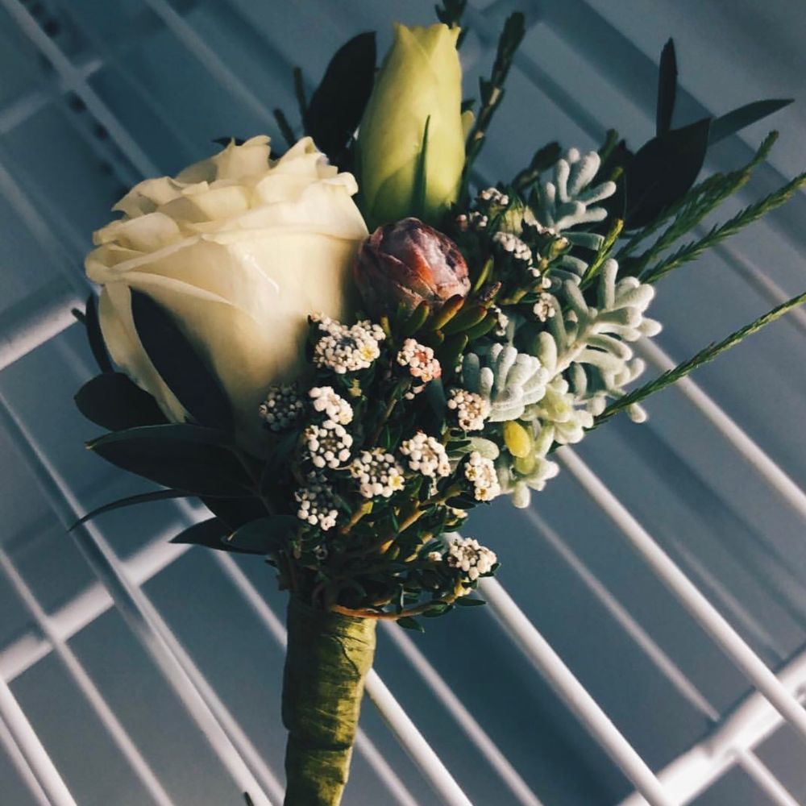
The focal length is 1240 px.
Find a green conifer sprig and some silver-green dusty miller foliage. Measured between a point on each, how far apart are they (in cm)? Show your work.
Green conifer sprig: at (494, 89), depth ~ 26.6 cm
Silver-green dusty miller foliage: at (566, 338), depth ~ 24.2 cm
Difference in the image plane ~ 5.6 cm
Depth difference = 26.6 - 24.2 = 2.4 cm
Total distance = sqrt(difference in the image plane**2 + depth difference**2) = sqrt(5.6**2 + 2.4**2) = 6.1 cm
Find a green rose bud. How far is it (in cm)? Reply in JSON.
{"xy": [403, 126], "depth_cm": 24.3}
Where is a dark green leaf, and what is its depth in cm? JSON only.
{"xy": [178, 464], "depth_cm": 24.3}
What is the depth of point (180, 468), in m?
0.243
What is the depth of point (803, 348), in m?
0.346
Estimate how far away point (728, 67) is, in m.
0.338
